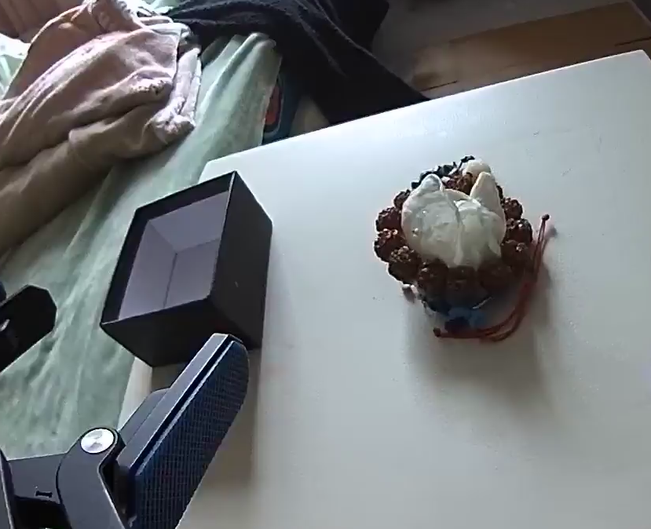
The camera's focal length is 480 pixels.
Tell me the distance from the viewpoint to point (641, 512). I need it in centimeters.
15.6 cm

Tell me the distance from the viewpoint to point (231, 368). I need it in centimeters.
10.4 cm

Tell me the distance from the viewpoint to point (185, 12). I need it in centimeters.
73.7 cm

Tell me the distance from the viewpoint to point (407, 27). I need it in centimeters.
141.4 cm

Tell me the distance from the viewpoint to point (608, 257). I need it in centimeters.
23.4 cm

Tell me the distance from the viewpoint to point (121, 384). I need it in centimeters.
36.4 cm

